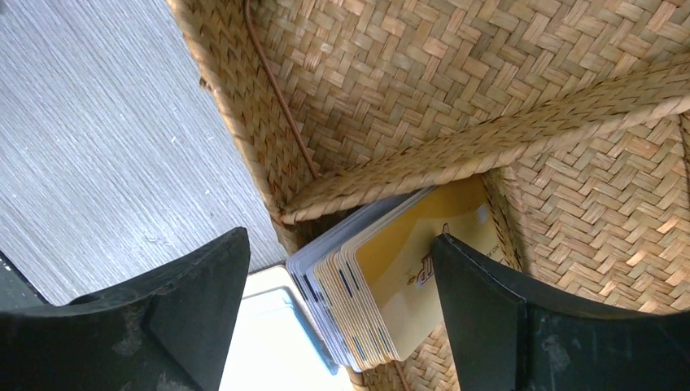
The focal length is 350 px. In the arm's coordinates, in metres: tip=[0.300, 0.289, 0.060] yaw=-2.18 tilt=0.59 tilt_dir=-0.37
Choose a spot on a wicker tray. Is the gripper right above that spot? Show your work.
Wicker tray: at (390, 73)
Spot straight below the gripper: (339, 236)
Error right in the picture ~ 0.017 m
Error up in the picture ~ 0.067 m
Picture right, in the arm's axes = (cos(yaw), sin(yaw)) = (cos(-2.18), sin(-2.18)) = (-0.572, -0.820)
Picture up, in the arm's axes = (-sin(yaw), cos(yaw)) = (0.820, -0.572)
Move = error right * picture right + error up * picture up = 0.017 * (-0.572, -0.820) + 0.067 * (0.820, -0.572) = (0.045, -0.052) m
Goal = tip + move = (0.300, 0.289) + (0.045, -0.052) = (0.345, 0.237) m
Length of the move = sqrt(0.045**2 + (-0.052)**2) = 0.069 m
Lined up (within 0.02 m)? 0.069 >= 0.02, so no
